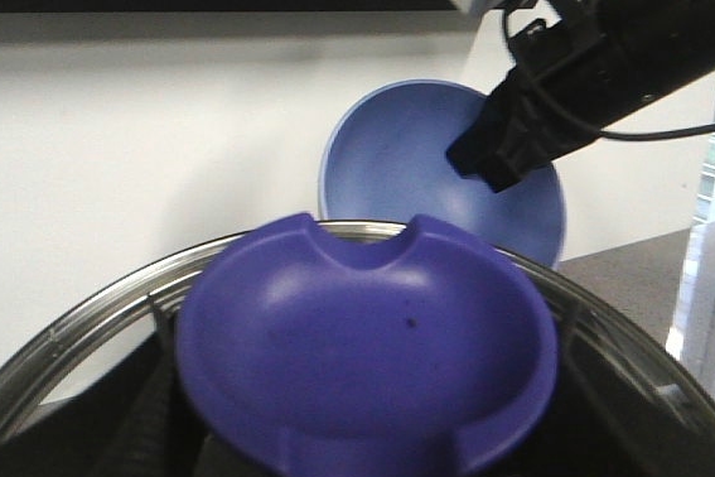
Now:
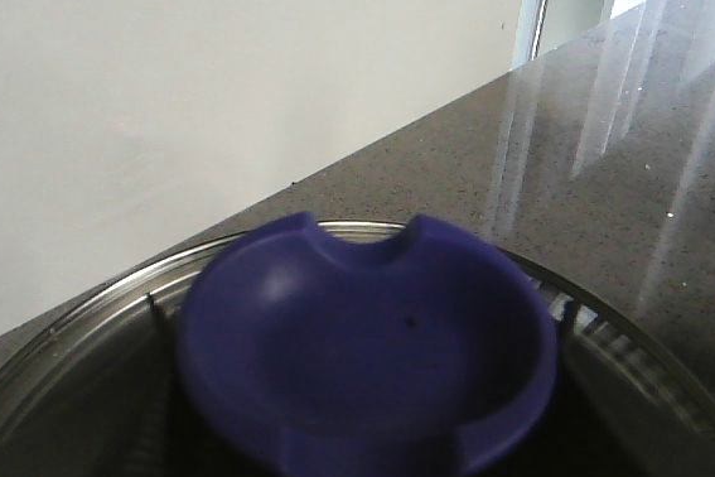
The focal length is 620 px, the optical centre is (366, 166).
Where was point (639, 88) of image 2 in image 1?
out of view
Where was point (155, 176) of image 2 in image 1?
hidden
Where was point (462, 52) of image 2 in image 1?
[642, 202]
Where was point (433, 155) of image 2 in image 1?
[607, 281]
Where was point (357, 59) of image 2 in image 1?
hidden
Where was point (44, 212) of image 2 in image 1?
hidden
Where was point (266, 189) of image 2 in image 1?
hidden
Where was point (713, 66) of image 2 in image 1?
out of view
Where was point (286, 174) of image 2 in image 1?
hidden
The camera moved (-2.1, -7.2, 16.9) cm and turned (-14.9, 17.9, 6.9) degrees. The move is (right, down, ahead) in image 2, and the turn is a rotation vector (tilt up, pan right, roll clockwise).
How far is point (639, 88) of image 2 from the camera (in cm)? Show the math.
Match in image 1: out of view, so can't triangulate
Depth ≈ 71.9 cm
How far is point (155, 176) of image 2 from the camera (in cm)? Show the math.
Match in image 1: hidden, so can't triangulate
Depth ≈ 42.4 cm
